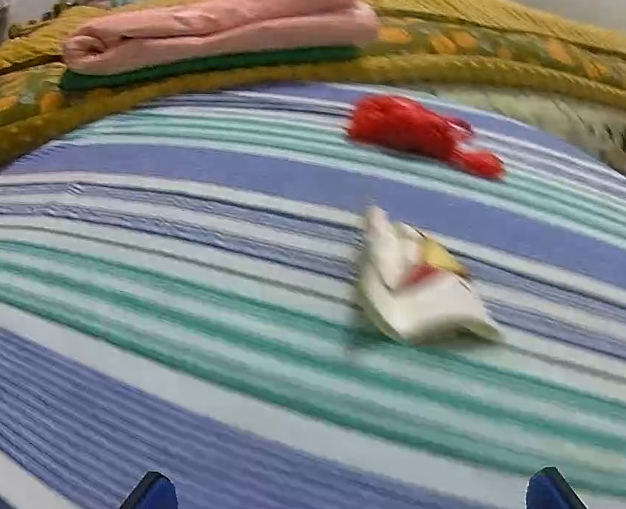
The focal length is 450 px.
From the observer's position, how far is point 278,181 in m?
0.295

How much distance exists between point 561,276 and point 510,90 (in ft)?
1.563

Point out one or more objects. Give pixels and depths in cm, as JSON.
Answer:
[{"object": "crumpled red wrapper", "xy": [417, 131], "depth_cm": 32.5}, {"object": "bed", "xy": [500, 36], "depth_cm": 58.2}]

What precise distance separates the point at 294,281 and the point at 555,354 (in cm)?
12.8

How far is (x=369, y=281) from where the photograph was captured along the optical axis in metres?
0.203

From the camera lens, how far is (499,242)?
0.249 m

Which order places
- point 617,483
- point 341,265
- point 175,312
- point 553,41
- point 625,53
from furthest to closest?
point 625,53 → point 553,41 → point 341,265 → point 175,312 → point 617,483

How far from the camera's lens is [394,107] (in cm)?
33.3

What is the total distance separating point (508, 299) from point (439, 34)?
0.489m

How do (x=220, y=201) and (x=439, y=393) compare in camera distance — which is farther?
(x=220, y=201)

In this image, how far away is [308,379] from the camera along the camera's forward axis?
17.0cm

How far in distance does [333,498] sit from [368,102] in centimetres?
29.7

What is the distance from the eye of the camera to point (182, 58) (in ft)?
1.398

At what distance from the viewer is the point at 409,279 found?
202 millimetres

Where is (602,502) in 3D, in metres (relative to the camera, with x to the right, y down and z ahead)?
(0.109, 0.087, 0.123)

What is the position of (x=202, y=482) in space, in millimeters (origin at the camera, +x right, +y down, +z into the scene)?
(-39, 75, 134)

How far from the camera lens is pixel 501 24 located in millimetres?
950

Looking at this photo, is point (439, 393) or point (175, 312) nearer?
point (439, 393)
